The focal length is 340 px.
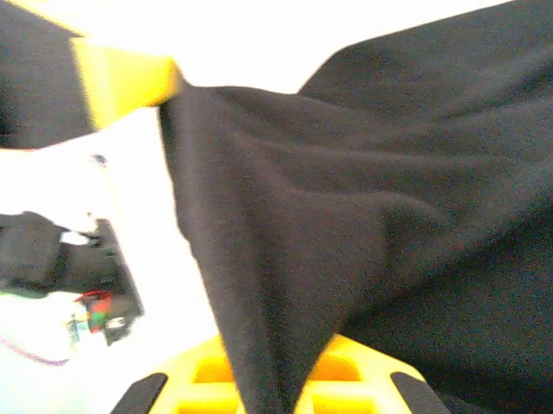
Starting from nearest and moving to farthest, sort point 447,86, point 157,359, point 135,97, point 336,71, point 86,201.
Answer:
point 135,97, point 447,86, point 336,71, point 157,359, point 86,201

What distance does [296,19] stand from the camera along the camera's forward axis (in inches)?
15.14

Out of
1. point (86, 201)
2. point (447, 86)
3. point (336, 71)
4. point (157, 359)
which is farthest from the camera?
point (86, 201)

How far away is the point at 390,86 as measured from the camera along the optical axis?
21.9 centimetres

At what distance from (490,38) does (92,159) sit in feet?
2.12

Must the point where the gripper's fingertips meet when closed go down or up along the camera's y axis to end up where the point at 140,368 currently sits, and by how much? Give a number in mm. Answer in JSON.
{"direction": "down", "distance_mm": 135}

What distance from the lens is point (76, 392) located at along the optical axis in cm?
42.3

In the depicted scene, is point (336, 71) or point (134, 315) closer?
point (336, 71)

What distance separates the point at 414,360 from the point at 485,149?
11.1cm

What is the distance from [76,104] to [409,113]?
0.581 ft

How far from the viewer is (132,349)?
37.7cm

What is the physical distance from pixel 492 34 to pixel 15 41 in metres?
0.24

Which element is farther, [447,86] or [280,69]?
[280,69]

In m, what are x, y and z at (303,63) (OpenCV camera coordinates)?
(0.033, -0.151, 0.353)

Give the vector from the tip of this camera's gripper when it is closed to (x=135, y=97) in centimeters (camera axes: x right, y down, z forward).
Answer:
(-5.5, -7.8, 3.9)

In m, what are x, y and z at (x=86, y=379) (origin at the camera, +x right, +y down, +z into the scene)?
(-0.230, 0.213, 0.417)

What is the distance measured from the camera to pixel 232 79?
42.5cm

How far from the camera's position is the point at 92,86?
4.80 inches

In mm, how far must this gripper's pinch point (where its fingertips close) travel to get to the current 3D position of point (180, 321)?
277

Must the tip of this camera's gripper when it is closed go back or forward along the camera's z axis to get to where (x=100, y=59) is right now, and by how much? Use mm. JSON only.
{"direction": "forward", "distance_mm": 25}

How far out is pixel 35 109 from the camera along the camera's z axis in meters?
0.12

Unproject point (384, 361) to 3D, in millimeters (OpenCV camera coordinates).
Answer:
(22, 30, 66)

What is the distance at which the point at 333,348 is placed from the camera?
0.07 metres

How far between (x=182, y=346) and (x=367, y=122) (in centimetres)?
26.5

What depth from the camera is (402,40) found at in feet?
0.74

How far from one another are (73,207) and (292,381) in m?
0.67

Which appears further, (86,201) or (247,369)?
(86,201)
